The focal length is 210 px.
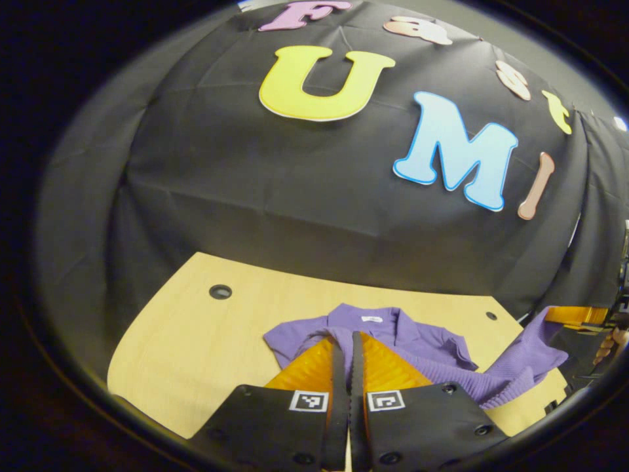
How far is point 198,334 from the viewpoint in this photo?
34.0 centimetres

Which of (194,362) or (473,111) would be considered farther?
(473,111)

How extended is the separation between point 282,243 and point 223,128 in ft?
1.447

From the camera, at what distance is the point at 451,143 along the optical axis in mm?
450

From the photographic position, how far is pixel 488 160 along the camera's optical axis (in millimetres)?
441

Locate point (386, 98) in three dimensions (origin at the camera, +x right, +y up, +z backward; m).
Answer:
(0.177, 0.441, -0.438)

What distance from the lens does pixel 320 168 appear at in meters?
0.524

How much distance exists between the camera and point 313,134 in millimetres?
494

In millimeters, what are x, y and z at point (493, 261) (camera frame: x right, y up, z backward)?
(700, -112, -602)

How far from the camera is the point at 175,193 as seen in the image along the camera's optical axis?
58.3 cm

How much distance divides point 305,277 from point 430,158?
1.788 feet

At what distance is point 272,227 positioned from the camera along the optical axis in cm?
59.9

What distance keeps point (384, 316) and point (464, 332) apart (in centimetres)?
28.2

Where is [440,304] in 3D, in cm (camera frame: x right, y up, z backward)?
(43.7, -27.7, -60.5)

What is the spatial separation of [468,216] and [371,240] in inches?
13.14

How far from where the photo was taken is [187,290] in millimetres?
449

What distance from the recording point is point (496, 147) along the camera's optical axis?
1.370ft

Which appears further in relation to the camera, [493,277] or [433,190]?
[493,277]

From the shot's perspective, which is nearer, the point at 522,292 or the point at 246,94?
the point at 246,94

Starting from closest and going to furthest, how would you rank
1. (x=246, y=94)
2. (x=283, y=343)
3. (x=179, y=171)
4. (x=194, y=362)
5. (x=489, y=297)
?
(x=194, y=362)
(x=283, y=343)
(x=246, y=94)
(x=179, y=171)
(x=489, y=297)

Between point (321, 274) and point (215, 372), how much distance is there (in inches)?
18.37

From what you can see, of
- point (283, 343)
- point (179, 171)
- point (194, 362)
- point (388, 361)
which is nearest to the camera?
point (388, 361)

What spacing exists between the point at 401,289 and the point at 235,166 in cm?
70.9
